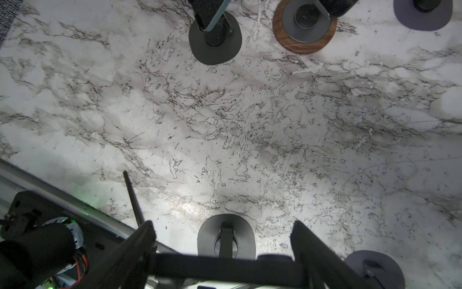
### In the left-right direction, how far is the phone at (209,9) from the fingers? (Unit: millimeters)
left by 20

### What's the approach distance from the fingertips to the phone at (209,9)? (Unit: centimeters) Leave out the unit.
17.1

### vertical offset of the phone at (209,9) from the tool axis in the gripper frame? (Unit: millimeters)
up by 131

